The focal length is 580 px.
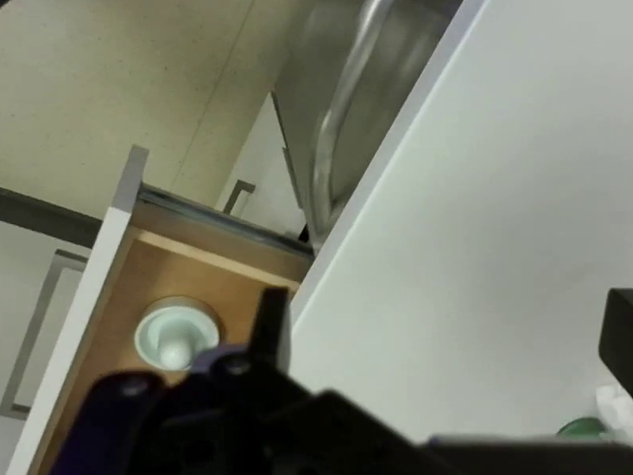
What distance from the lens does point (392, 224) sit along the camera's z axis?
532 mm

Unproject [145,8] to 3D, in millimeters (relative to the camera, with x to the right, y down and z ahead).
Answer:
(-343, -462, 1191)

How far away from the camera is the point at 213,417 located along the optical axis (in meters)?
0.112

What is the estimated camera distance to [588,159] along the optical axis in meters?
0.524

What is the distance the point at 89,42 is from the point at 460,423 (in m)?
1.029

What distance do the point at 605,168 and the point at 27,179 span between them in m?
1.216

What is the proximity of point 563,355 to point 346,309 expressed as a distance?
0.896 ft

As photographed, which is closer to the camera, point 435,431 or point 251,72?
point 435,431

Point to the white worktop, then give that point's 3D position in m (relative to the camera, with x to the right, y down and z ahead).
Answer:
(458, 180), at (0.128, -0.051, 0.517)

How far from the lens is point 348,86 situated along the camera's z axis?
490 mm

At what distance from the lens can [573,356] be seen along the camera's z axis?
65.7cm

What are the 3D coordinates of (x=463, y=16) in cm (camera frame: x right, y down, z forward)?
(11.2, -16.9, 44.3)

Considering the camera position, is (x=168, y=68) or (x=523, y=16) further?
(x=168, y=68)

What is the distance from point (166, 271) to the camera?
2.314 feet

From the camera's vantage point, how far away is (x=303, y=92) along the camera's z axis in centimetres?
92.5

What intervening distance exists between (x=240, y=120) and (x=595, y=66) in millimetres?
953

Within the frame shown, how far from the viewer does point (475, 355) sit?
63.2 centimetres

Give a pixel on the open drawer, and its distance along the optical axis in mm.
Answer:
[90,298], 562 mm

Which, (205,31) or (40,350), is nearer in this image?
(40,350)
